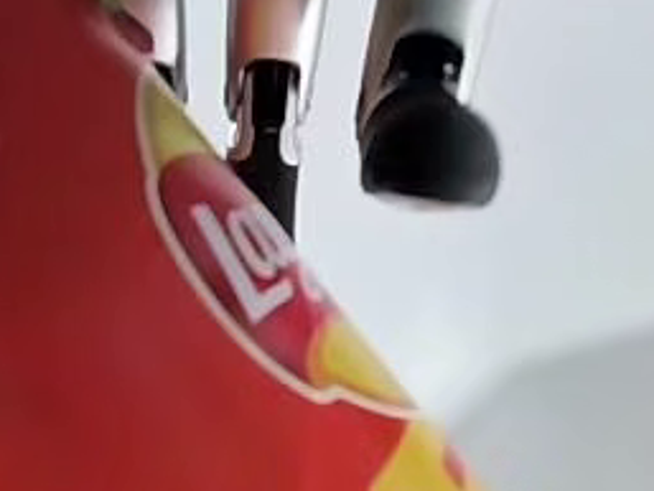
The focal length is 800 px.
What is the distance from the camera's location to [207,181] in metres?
0.10

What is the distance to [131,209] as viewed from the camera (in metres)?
0.09

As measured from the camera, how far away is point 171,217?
0.09 m

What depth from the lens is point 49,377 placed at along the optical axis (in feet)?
0.27

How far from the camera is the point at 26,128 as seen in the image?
8.8 centimetres

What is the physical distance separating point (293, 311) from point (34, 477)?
0.04 m

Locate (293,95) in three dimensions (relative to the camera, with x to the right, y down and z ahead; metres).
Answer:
(-0.007, -0.032, 0.174)

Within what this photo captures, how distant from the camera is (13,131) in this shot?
0.09 meters

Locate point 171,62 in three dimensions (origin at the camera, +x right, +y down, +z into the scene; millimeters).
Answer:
(-32, -37, 162)

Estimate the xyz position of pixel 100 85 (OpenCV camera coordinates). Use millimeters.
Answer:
(-27, -20, 95)

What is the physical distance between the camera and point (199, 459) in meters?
0.08

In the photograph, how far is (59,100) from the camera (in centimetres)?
9.2

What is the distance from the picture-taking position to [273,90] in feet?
0.56
